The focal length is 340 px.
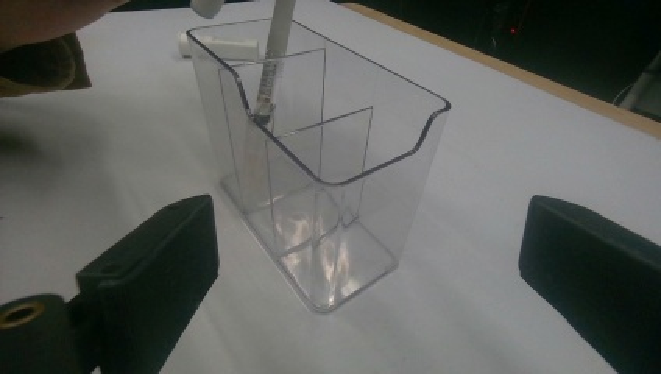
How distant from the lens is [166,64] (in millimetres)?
379

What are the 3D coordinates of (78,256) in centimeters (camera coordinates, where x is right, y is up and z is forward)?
(-13.8, -3.8, 18.4)

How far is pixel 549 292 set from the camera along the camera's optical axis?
8.0 cm

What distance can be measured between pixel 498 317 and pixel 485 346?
2.0cm

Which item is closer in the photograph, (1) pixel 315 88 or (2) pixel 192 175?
(1) pixel 315 88

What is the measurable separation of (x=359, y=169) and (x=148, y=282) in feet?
0.46

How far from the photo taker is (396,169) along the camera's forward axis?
12.7 centimetres

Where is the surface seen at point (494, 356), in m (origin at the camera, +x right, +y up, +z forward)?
(0.078, -0.081, 0.160)

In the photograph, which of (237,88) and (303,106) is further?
(303,106)

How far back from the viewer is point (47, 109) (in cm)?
29.1

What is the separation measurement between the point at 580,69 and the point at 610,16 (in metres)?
0.23

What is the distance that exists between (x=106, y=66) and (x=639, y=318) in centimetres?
45.2

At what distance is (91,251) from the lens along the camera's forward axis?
0.19m

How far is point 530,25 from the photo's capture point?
1.78m

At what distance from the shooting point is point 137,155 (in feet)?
0.83

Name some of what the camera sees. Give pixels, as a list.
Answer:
- clear organizer (328,167)

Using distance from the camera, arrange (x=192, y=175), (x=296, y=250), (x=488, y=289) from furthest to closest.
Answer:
1. (x=192, y=175)
2. (x=488, y=289)
3. (x=296, y=250)

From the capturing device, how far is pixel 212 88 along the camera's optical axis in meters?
0.17
